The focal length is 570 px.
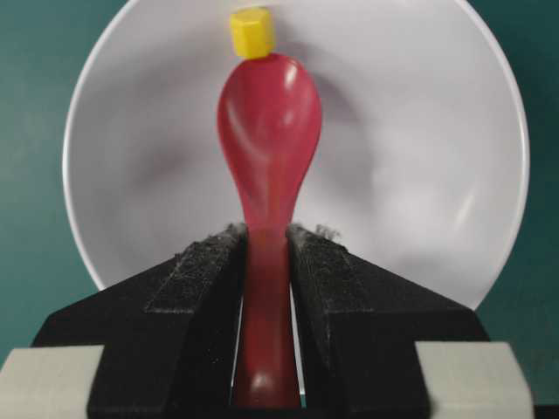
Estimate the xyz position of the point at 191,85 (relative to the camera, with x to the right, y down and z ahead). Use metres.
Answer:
(-0.033, -0.052, 0.220)

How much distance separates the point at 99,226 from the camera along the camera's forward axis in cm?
20.0

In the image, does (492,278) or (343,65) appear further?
(343,65)

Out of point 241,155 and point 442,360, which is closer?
point 442,360

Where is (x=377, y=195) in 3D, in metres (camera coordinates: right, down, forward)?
(0.041, -0.009, 0.228)

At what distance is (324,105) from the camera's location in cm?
23.2

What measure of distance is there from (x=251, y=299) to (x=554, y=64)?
0.540ft

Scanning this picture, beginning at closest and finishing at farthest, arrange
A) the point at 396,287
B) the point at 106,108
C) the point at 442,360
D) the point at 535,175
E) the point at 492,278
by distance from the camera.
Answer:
the point at 442,360 < the point at 396,287 < the point at 492,278 < the point at 106,108 < the point at 535,175

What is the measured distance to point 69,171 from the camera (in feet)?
0.633

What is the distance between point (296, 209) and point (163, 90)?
0.233 feet

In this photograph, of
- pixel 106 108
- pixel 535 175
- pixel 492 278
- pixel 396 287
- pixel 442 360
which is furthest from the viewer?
pixel 535 175

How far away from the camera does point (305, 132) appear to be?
0.600ft

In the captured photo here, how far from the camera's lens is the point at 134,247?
0.208 meters

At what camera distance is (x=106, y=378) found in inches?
2.89

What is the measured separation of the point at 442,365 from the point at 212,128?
0.561ft

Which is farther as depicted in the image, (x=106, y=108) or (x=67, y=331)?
(x=106, y=108)

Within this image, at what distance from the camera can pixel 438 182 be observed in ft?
0.692

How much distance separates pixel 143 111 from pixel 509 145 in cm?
12.9

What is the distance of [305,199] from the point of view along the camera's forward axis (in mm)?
234

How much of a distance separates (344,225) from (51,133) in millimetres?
140

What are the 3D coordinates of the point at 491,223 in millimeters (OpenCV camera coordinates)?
(70, 2, 184)

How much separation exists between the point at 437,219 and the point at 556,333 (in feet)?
0.237

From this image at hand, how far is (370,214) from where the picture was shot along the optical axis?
0.749 ft
